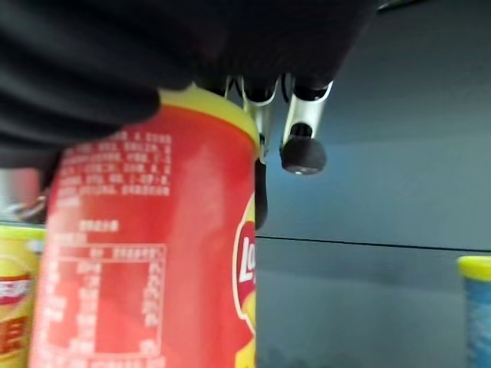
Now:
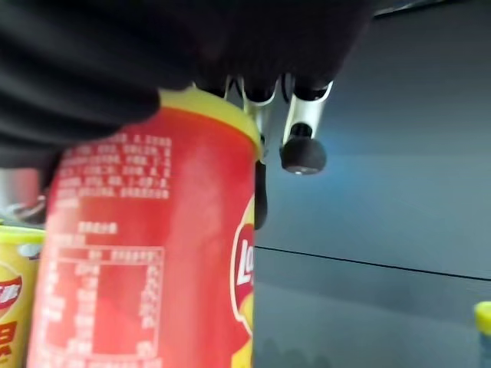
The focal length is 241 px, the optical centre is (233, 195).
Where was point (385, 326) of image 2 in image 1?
[381, 300]
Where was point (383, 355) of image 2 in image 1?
[381, 327]
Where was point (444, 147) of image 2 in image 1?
[424, 133]
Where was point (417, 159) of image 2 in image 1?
[401, 146]
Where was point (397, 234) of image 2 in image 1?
[387, 215]
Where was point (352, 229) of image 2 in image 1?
[346, 214]
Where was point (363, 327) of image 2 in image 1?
[361, 303]
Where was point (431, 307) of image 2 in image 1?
[422, 279]
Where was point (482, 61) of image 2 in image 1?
[454, 54]
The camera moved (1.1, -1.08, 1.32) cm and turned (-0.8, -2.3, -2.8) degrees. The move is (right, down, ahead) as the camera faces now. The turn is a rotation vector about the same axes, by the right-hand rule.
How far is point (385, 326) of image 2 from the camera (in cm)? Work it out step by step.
Match in image 1: (381, 300)
Lens distortion: small
With the camera's turn undone = (381, 300) rotated by (0.8, 2.3, 2.8) degrees = (388, 306)
Disparity in y = 306 - 326 = -20 px
Pixels from centre = 306 - 195 = 111 px
Depth = (focal length × move down - pixels from centre × move ahead) / disparity = (241 × (-1.08) - 111 × 1.32) / (-20) = (-260.28 - 146.52) / (-20) = -406.8 / (-20) = 20.3 cm
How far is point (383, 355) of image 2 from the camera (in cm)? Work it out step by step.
Match in image 1: (381, 327)
Lens distortion: small
With the camera's turn undone = (381, 327) rotated by (0.8, 2.3, 2.8) degrees = (387, 333)
Disparity in y = 333 - 355 = -22 px
Pixels from centre = 333 - 195 = 138 px
Depth = (focal length × move down - pixels from centre × move ahead) / disparity = (241 × (-1.08) - 138 × 1.32) / (-22) = (-260.28 - 182.16) / (-22) = -442.44 / (-22) = 20.1 cm
